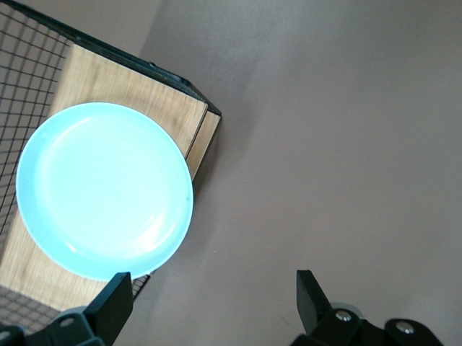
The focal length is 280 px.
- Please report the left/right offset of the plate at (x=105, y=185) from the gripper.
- Left by 0.122 metres.
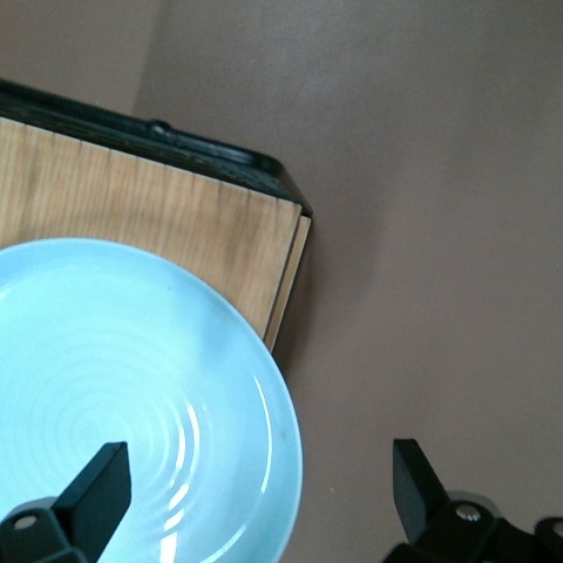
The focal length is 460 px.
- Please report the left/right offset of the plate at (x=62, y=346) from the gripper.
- Left by 0.089 metres.
